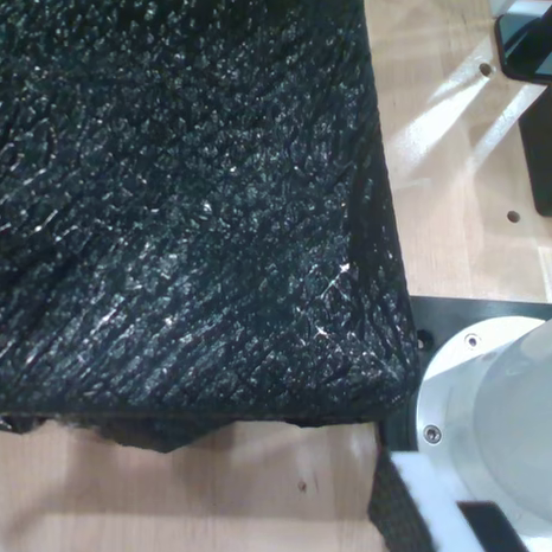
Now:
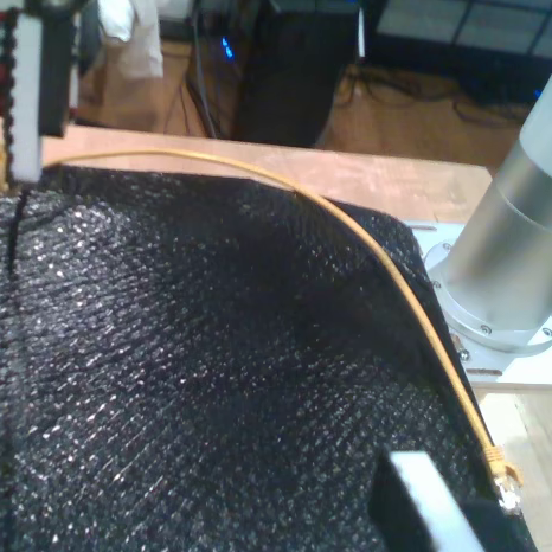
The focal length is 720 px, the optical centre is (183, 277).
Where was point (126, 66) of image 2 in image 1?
out of view
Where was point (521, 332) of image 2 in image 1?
out of view
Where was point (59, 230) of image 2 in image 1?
out of view
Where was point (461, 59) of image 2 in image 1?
out of view
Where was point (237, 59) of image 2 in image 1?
out of view
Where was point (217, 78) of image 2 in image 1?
out of view
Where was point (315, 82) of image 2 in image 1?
out of view
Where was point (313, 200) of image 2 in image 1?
out of view
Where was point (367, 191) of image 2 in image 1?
out of view
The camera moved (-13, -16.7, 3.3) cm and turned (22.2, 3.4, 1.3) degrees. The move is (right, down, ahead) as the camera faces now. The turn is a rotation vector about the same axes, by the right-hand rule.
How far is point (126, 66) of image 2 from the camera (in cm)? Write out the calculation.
Same point in image 1: out of view, so can't triangulate
Depth by eye ~ 145.0 cm
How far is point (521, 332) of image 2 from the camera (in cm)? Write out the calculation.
Same point in image 1: out of view, so can't triangulate
Depth by eye ~ 58.7 cm
